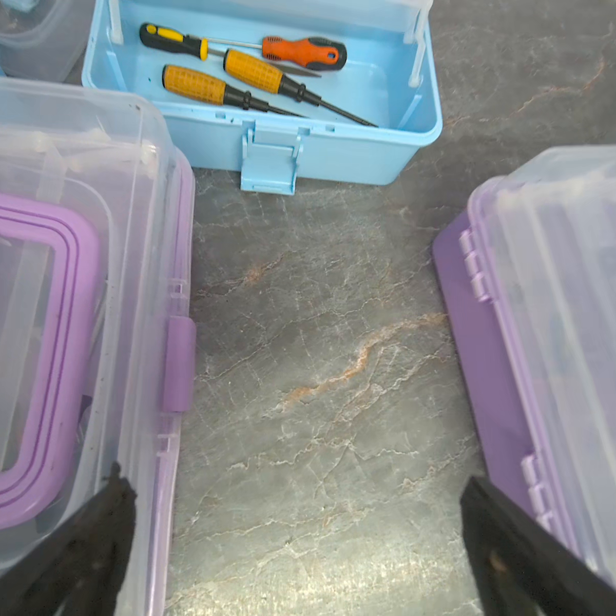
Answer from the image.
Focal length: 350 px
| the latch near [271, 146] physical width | 4.6 cm. |
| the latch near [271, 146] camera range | 27.2 cm. |
